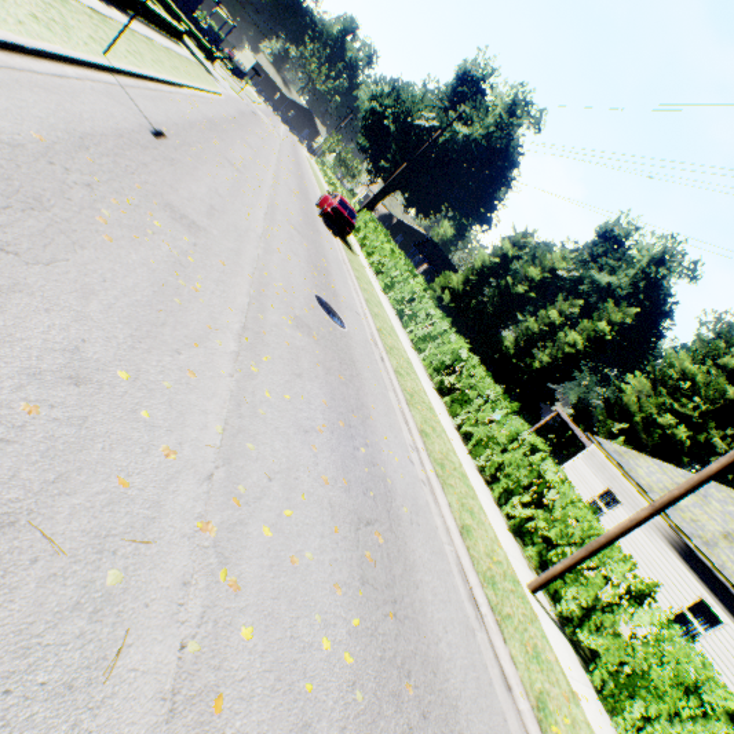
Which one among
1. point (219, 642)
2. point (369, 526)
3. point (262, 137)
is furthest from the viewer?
point (262, 137)

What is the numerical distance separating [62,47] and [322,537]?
9.54 metres

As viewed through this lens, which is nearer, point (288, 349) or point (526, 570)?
point (288, 349)

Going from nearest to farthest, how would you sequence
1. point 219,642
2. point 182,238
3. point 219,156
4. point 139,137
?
point 219,642 → point 182,238 → point 139,137 → point 219,156

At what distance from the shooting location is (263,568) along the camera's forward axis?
3.41 m

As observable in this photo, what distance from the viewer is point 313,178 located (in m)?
44.8

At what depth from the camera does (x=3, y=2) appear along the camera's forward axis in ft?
23.5

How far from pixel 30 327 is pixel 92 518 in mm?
1556

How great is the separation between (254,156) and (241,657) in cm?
2060

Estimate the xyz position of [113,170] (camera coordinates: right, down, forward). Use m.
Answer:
(-3.56, -2.78, 6.37)

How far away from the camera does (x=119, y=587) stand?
2474 millimetres

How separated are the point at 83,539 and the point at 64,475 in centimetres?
42

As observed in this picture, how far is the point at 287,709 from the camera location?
2.75m

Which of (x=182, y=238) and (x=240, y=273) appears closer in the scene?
(x=182, y=238)

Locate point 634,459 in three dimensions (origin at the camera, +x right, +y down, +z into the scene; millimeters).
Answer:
(11747, 4037, 18889)

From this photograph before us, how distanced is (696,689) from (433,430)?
6.34 m

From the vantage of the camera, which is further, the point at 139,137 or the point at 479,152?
the point at 479,152

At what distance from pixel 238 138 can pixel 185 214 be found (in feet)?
47.8

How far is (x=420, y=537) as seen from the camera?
6115mm

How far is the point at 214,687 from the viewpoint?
8.19 ft

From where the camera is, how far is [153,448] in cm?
337

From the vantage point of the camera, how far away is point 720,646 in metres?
13.1

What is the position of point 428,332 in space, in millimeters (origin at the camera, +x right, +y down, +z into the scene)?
(2488, -1379, 17445)
